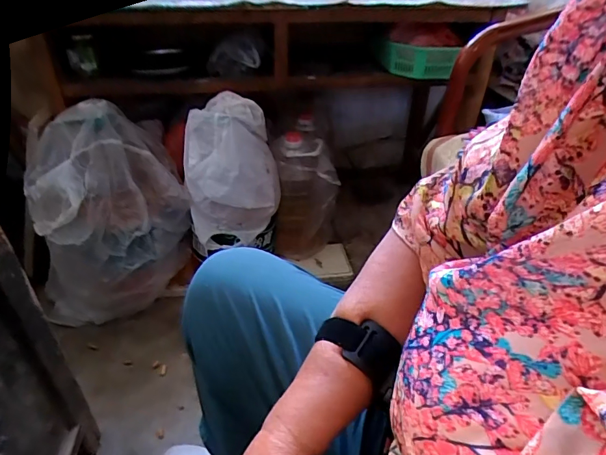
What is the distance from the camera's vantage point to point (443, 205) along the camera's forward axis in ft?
1.060

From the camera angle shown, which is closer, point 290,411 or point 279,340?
point 290,411

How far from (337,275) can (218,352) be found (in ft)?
2.584

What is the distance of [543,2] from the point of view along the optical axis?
3.902 feet

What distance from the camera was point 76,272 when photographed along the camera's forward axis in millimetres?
895

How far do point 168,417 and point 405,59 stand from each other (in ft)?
3.258

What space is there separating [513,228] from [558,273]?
0.054 meters

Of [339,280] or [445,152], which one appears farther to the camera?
[339,280]

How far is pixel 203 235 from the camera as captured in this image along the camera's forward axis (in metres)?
1.008

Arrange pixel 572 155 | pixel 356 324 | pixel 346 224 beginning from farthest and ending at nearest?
pixel 346 224
pixel 356 324
pixel 572 155

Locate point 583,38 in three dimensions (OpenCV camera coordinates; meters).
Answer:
(0.133, -0.090, 0.200)

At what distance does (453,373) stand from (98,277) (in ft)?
2.922

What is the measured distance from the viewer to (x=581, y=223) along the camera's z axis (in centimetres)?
15.7

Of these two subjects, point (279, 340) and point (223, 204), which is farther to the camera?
point (223, 204)

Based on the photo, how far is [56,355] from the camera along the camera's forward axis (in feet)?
2.073

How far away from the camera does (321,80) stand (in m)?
1.073

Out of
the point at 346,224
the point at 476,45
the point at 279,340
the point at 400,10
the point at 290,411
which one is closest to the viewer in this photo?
the point at 290,411

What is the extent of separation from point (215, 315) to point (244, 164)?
0.536 m

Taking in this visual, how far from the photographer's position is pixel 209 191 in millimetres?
928

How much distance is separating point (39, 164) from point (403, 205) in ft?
2.642

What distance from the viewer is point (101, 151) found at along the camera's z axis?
0.856 metres

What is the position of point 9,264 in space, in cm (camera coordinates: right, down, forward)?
(-36.8, 4.6, 52.8)

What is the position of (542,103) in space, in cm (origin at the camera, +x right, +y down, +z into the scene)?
(12.4, -6.4, 21.8)
